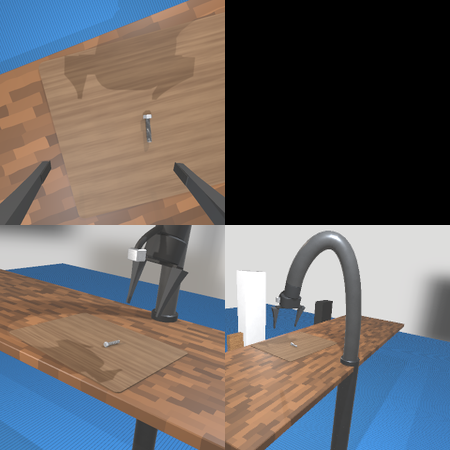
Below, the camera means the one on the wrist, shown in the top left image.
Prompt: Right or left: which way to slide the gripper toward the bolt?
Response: right

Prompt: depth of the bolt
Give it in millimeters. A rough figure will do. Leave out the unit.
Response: 217

